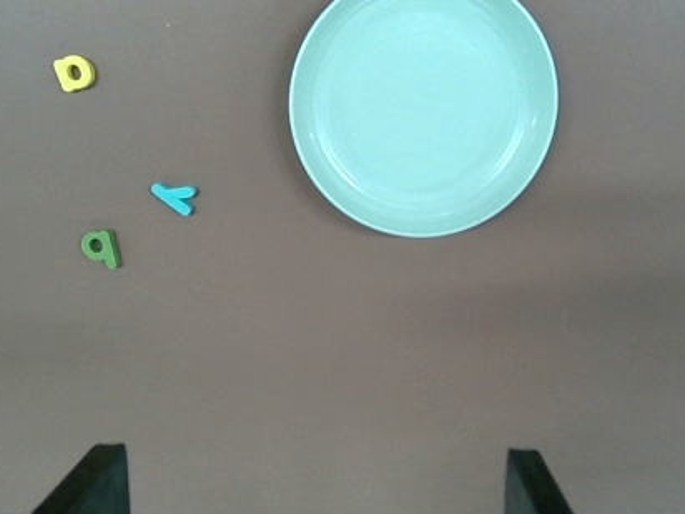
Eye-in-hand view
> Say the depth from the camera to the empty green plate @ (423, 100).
48.6 centimeters
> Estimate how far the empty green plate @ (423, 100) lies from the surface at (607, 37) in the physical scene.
14.9 centimeters
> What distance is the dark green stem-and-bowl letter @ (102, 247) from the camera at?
52.8 centimeters
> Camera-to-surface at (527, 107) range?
47.9 centimeters
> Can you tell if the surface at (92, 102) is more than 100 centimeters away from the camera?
nope
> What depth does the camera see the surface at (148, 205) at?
51.7 centimeters
